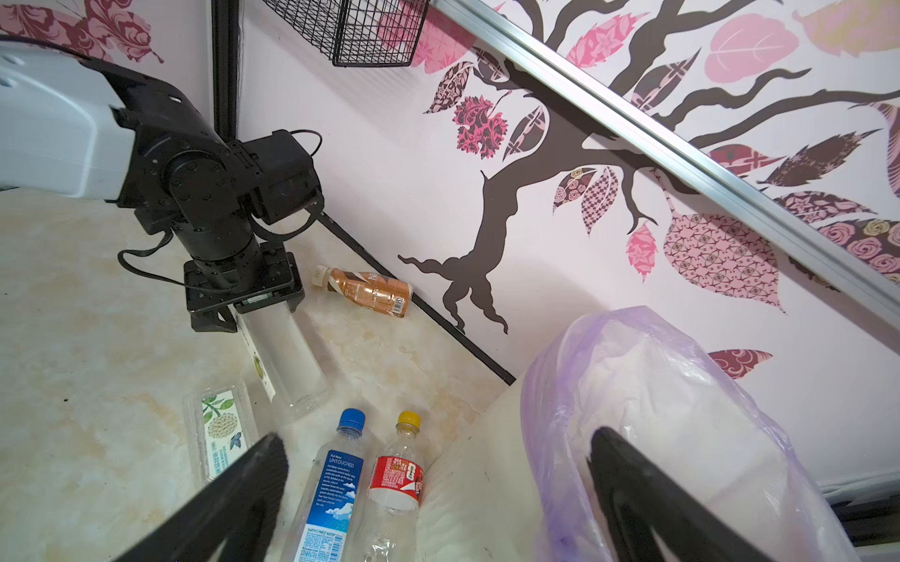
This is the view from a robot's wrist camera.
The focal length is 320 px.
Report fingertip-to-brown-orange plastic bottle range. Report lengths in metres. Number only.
0.431
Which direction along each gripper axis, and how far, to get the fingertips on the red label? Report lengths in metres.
left 0.040 / down 0.264 / forward 0.156
